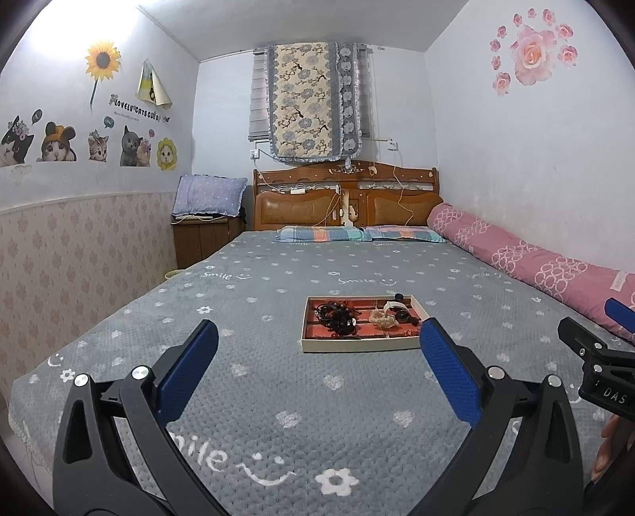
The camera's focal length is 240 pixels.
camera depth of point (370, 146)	2155 mm
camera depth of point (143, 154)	1451 mm
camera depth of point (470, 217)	1585 mm
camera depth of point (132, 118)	1229 mm
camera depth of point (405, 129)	2103 mm
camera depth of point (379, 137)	2134 mm
